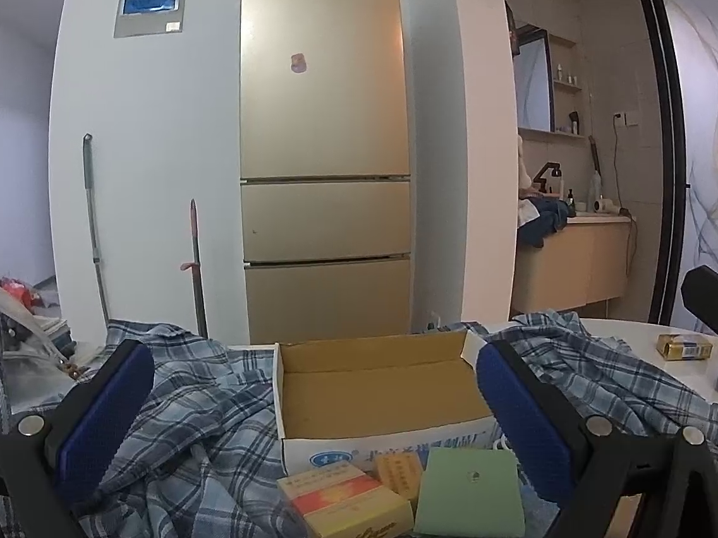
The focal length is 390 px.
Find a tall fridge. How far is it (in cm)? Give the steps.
Pixel: (325, 186)
Edge pixels: (240, 142), (407, 140)
Apparent size = √((407 - 240)² + (142 - 140)²) = 167 px
True size ≈ 51.2 cm
Distance = focal length × true size / apparent size = 390 × 51.2 / 167 = 119.6 cm
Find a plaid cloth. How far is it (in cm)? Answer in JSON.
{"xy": [184, 516], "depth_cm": 20.0}
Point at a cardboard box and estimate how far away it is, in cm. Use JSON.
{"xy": [349, 400], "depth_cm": 37.2}
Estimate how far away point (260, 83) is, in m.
1.08
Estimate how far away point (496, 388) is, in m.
0.09
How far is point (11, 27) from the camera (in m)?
2.21
